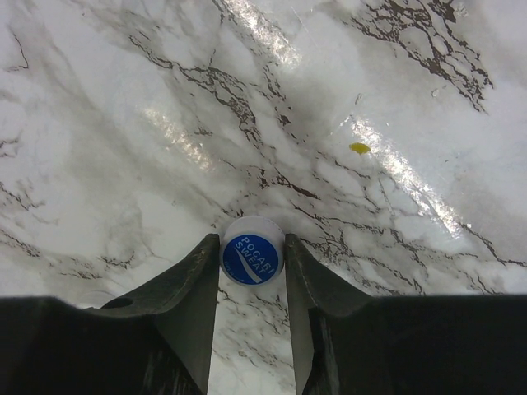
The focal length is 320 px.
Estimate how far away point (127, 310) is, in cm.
6.7
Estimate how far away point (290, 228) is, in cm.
15.1
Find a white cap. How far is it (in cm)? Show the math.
Position in the image: (251, 257)
Opposite edges: (250, 286), (254, 216)
Size in the image = sqrt((254 - 250)^2 + (286 - 216)^2) = 70 px
Real size: about 3.1 cm
Distance from the camera = focal length * real size / size in the image = 320 * 3.1 / 70 = 14.2 cm
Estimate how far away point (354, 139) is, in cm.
13.5
